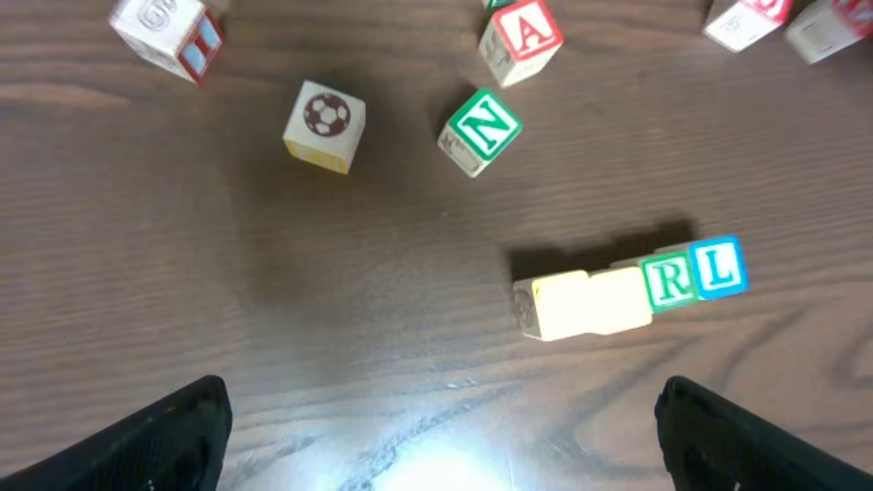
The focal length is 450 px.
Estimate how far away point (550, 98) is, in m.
0.26
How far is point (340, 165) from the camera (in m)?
0.22
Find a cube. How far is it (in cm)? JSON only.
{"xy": [329, 115], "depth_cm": 20.6}
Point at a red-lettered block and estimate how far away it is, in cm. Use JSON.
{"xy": [741, 21], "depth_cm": 26.6}
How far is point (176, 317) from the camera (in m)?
0.21
